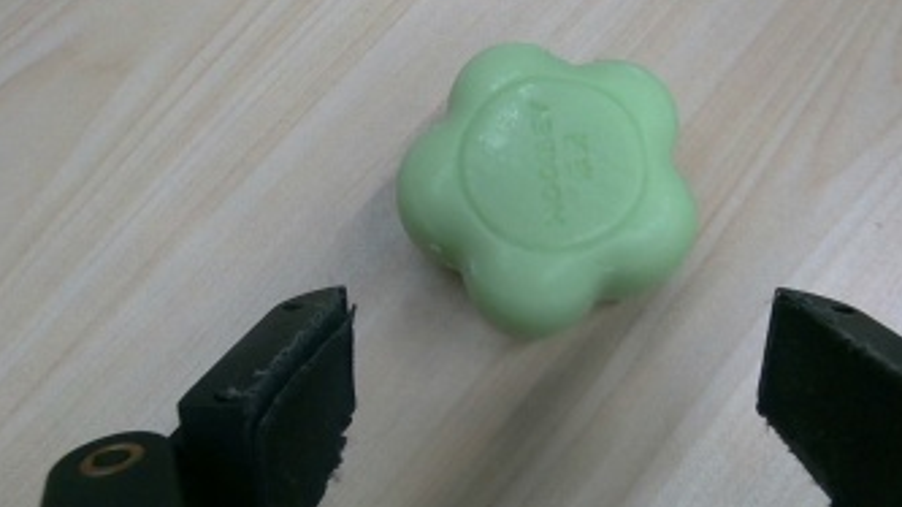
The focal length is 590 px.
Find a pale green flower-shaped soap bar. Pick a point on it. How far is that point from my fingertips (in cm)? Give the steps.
Where the fingertips would meet: pixel (556, 326), depth ≈ 11.4 cm
Pale green flower-shaped soap bar: pixel (548, 201), depth ≈ 11.8 cm
Forward = object depth - fingertip depth = 11.8 - 11.4 = 0.4 cm
Right of the fingertips ≈ -0.1 cm
Down from the fingertips ≈ -2.5 cm
Total distance = √(forward² + right² + down²) = √(0.4² + (-0.1)² + (-2.5)²) = 2.5 cm
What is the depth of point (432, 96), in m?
0.16
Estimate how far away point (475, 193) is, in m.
0.12
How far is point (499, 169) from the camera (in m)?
0.12
